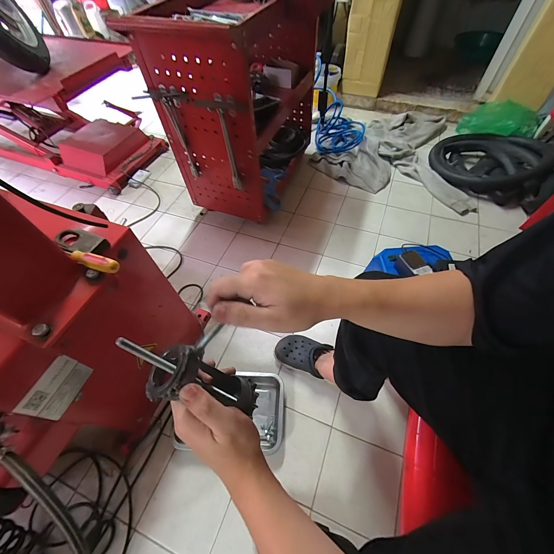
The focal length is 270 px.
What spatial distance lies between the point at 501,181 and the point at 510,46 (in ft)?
2.895

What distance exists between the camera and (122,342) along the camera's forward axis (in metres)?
0.219

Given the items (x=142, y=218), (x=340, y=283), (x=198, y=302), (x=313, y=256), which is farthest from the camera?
(x=142, y=218)

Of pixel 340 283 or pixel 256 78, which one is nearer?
pixel 340 283

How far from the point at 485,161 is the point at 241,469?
5.896 ft

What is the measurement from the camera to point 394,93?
1895 millimetres

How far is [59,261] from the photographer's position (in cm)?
42.9

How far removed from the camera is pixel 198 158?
3.399 ft

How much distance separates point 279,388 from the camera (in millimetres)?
847

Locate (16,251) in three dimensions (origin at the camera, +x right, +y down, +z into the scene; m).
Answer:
(-0.376, -0.037, 0.388)

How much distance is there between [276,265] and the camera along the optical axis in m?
0.274

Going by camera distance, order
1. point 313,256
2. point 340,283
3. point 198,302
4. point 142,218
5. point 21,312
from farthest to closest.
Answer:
point 142,218 → point 313,256 → point 198,302 → point 21,312 → point 340,283

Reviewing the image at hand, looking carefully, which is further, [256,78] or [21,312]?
[256,78]

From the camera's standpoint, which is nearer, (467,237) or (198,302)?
(198,302)

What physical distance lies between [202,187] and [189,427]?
1.090 m

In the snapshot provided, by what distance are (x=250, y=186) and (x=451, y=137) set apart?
136.4cm

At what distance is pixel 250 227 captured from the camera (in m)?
1.262

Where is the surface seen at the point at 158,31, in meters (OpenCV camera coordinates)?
(-0.314, -0.648, 0.709)

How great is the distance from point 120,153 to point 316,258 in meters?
1.263

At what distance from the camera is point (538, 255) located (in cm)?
24.9

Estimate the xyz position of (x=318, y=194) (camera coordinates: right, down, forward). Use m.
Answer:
(0.217, -0.428, 1.401)

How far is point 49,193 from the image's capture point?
1538mm

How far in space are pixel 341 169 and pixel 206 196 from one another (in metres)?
0.764
